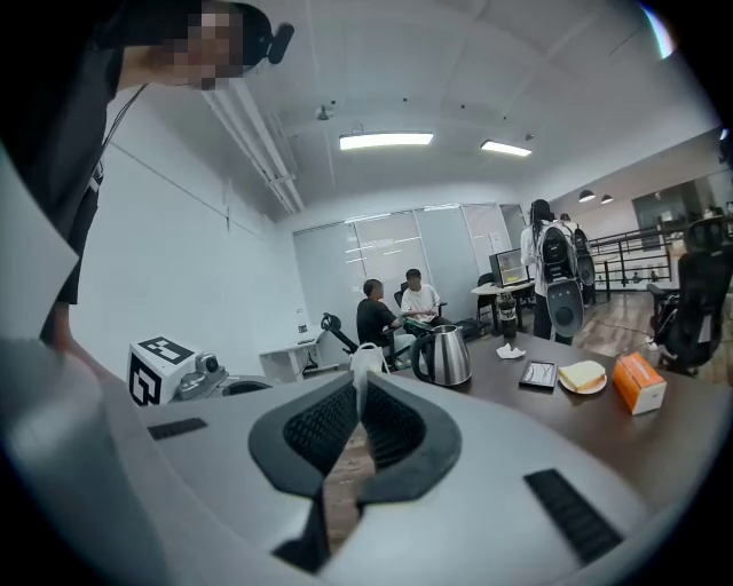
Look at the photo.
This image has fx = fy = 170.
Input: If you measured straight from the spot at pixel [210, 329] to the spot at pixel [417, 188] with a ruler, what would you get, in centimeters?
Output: 368.2 centimeters.
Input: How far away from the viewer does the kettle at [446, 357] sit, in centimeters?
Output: 54.2 centimeters.
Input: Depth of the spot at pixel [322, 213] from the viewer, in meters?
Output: 2.862 meters.
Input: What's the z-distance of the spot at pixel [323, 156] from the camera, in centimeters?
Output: 255.1 centimeters.
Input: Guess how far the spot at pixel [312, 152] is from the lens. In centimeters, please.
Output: 241.1 centimeters.
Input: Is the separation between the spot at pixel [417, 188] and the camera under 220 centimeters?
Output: No.
